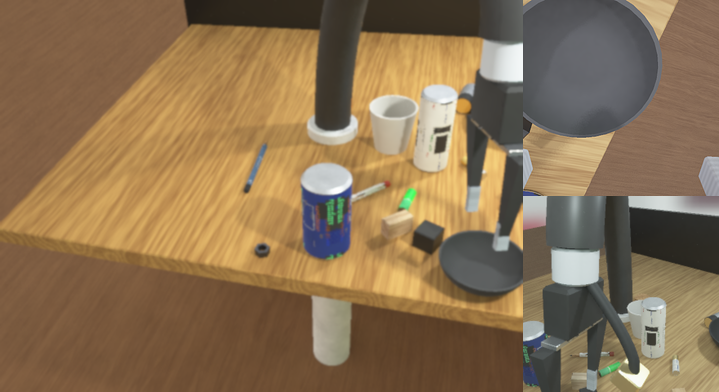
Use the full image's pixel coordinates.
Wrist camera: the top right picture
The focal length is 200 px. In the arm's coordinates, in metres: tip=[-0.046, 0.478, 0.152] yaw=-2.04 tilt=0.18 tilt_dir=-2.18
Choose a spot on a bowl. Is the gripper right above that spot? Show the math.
Bowl: pixel (579, 65)
Where the gripper would land: (598, 75)
Offset right in the image ≈ -0.014 m
Offset up in the image ≈ 0.011 m
Image right, in the arm's axes = (cos(yaw), sin(yaw)) = (cos(-2.04), sin(-2.04)) = (-0.452, -0.892)
Image up, in the arm's axes = (-sin(yaw), cos(yaw)) = (0.892, -0.452)
Move = offset right * image right + offset up * image up = -0.014 * (-0.452, -0.892) + 0.011 * (0.892, -0.452) = (0.016, 0.008) m
Target = tip + move = (-0.046, 0.478) + (0.016, 0.008) = (-0.030, 0.486) m
Length of the move = sqrt(0.016^2 + 0.008^2) = 0.018 m
Lined up (within 0.02 m)? 0.018 < 0.02, so yes
